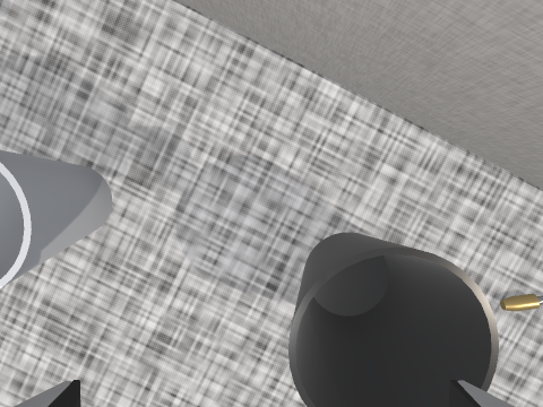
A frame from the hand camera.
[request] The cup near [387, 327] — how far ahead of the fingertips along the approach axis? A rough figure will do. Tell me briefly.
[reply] 13 centimeters more.
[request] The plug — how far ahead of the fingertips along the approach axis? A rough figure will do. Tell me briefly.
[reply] 15 centimeters more.
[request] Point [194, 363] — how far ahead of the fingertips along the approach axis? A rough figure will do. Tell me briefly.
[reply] 16 centimeters more.
